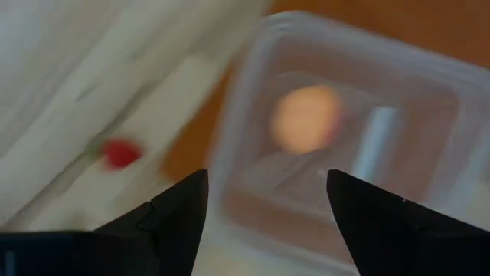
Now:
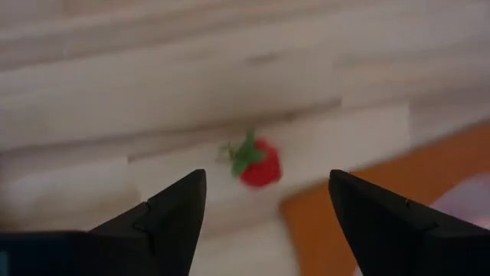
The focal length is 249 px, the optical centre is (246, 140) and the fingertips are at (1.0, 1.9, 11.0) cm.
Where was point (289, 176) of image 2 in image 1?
[150, 149]
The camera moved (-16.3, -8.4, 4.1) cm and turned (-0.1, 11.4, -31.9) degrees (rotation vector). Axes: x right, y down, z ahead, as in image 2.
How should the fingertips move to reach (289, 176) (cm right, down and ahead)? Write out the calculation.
Same point in image 1: (150, 149)
Lens distortion: small
Corrected for the turn = (150, 149) rotated by (0.1, -11.4, 31.9) degrees = (101, 78)
Shift in x = 101 − 289 = -188 px
Pixels from centre = 101 − 246 = -145 px
Depth = (focal length × move right − pixels from centre × move ahead) ÷ shift = (249 × (-16.3) − (-145) × 4.1) ÷ (-188) = (-4058.7 − (-594.5)) ÷ (-188) = -3464.2 ÷ (-188) = 18.4 cm
Right of the camera = (x − centre x) × depth ÷ focal length = (289 − 246) × 18.4 ÷ 249 = 3.2 cm
Down from the camera = (y − centre y) × depth ÷ focal length = (176 − 140) × 18.4 ÷ 249 = 2.7 cm
Offset = (right, down, depth) − fingertips = (3.2, 2.7, 18.4) − (1.0, 1.9, 11.0) = (2.2, 0.8, 7.4) cm
Is that point where the fingertips would close? no
